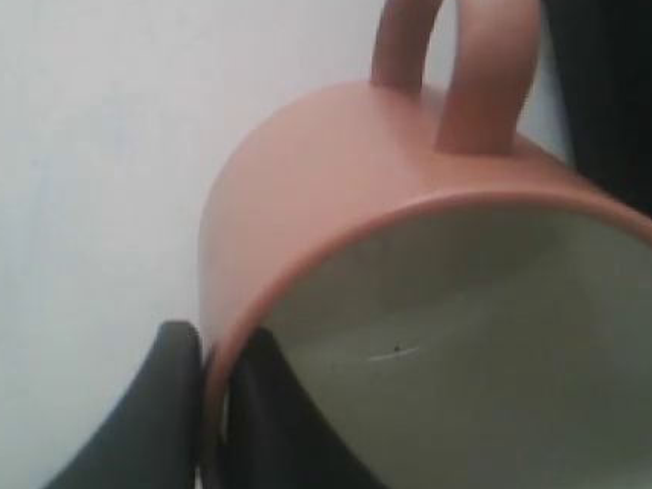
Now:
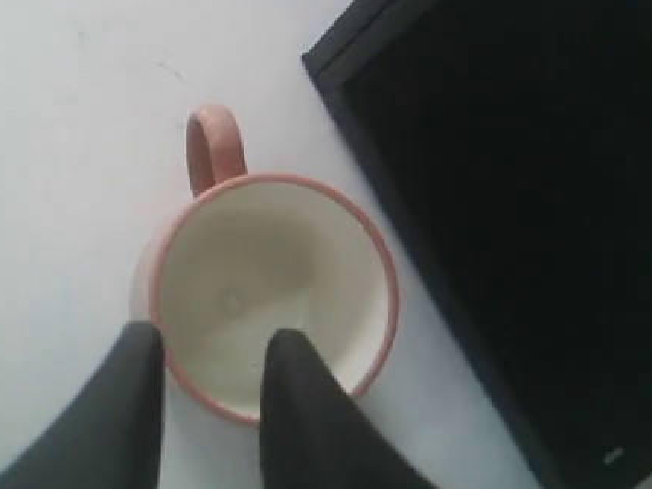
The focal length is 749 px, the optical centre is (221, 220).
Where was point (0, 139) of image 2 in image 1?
out of view
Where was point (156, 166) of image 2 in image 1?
out of view
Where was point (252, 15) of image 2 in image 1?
out of view
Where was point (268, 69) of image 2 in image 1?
out of view
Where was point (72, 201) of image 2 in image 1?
[65, 5]
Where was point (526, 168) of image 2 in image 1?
out of view
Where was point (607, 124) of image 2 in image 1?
out of view
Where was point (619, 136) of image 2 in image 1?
out of view
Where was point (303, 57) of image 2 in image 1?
out of view
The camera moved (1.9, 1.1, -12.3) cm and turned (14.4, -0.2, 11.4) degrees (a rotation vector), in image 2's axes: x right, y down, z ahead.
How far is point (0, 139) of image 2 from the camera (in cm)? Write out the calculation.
Same point in image 1: out of view, so can't triangulate
Estimated depth ≈ 32.3 cm
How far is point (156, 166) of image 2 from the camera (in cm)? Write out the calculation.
Same point in image 1: out of view, so can't triangulate
Estimated depth ≈ 33.4 cm
